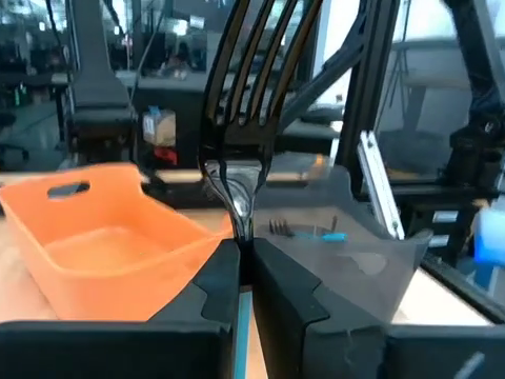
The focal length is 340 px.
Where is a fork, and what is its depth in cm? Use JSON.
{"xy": [239, 132], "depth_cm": 10.3}
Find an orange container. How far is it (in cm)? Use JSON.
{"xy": [115, 252], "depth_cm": 36.1}
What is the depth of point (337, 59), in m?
0.451
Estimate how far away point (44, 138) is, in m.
3.256
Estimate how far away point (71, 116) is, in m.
0.391
